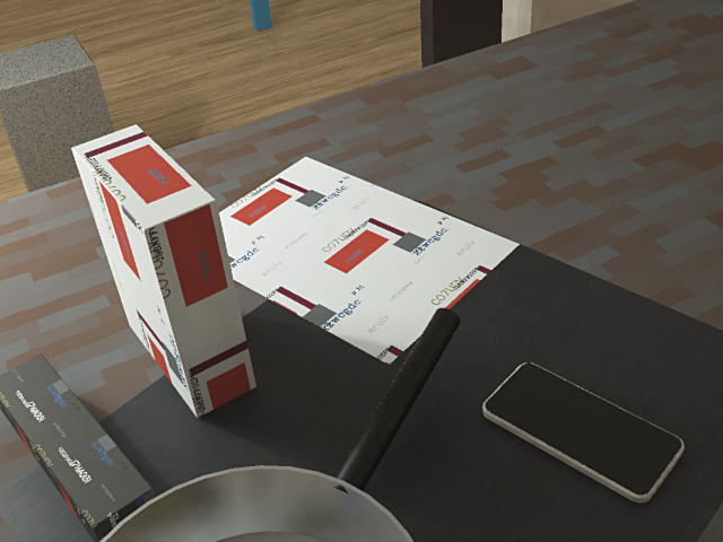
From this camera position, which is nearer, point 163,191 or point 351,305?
point 163,191

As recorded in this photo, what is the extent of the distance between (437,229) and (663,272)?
0.226 metres

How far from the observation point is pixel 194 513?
60.8cm

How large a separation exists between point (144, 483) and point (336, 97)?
0.655m

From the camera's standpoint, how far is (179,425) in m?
0.708

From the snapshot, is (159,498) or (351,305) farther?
(351,305)

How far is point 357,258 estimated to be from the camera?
86.3 cm

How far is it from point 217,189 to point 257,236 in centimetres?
11.1

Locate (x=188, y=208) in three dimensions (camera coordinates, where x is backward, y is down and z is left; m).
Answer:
(-0.605, -0.044, 0.123)

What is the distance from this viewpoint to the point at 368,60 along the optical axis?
2798 millimetres

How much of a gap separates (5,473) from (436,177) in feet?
1.765

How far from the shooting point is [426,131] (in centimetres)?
104.8

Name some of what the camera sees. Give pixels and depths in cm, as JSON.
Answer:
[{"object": "phone", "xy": [585, 431], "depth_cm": 66.3}, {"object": "box", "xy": [168, 265], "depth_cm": 61.6}]

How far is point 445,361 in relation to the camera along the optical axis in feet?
2.436

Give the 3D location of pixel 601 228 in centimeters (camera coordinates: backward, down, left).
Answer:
(-87.4, -4.3, -24.5)

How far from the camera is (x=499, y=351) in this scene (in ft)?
2.453

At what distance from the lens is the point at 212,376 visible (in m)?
0.698

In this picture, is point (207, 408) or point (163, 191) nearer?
point (163, 191)
